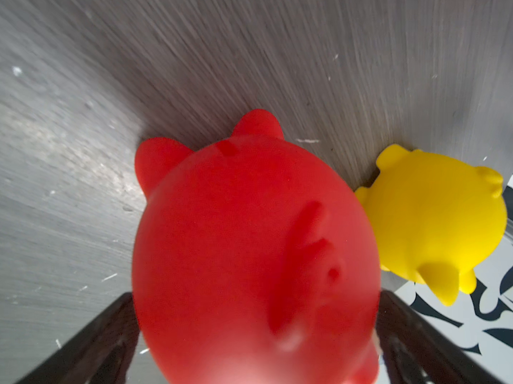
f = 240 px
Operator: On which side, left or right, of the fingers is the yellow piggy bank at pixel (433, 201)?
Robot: right
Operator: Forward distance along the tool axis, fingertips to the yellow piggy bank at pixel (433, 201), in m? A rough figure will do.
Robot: 0.09 m
